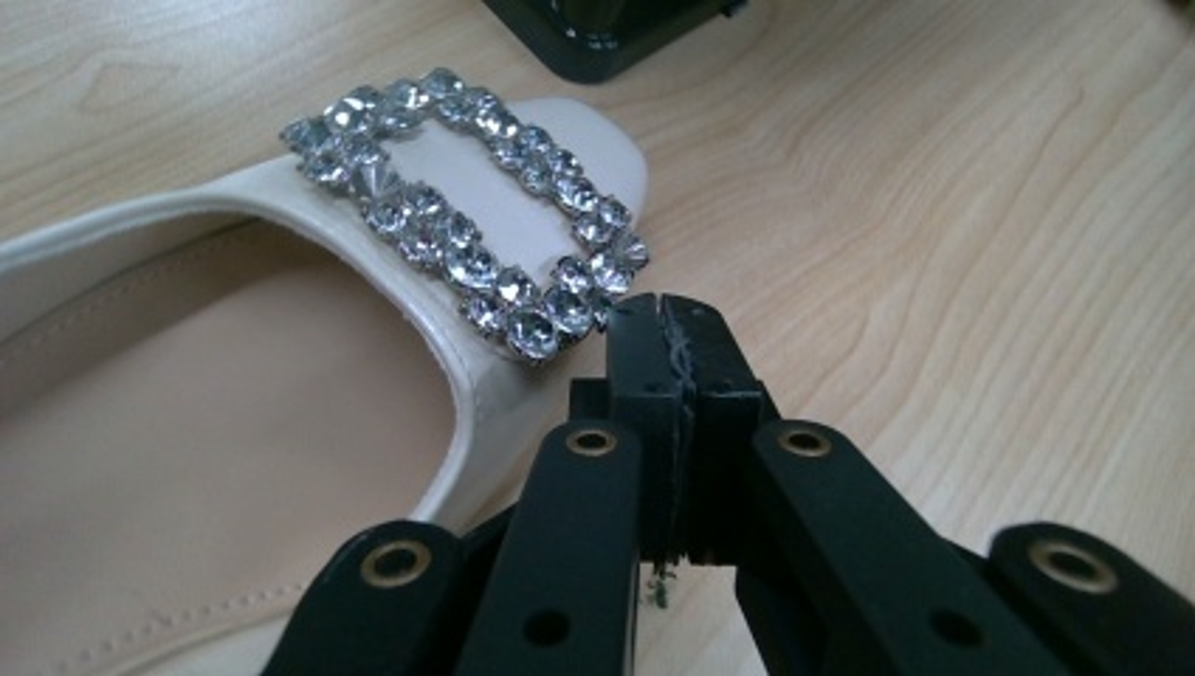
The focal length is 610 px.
After the shoe and the rhinestone buckle trade places, the shoe ends up on which side of where it started in the image, right or left?
Right.
Suppose an object were set at the exact midpoint of the shoe and the rhinestone buckle. Would it show up left of the shoe in the image?
No.
